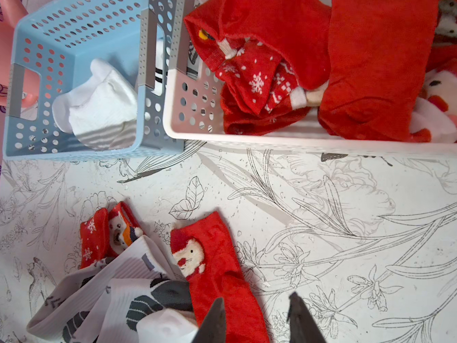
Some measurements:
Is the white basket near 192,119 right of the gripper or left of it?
It's left for the white basket.

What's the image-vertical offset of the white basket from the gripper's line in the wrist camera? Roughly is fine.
Around 3 cm up, I think.

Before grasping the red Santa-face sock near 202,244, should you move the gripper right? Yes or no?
no

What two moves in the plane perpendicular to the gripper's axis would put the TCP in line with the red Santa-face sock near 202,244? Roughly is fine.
You'd move 7 cm left and 12 cm down.

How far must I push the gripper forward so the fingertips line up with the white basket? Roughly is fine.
19 cm or so.

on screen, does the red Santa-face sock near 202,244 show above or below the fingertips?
The red Santa-face sock near 202,244 appears above the fingertips in the picture.

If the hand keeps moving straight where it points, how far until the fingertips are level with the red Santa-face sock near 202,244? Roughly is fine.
17 cm forward.

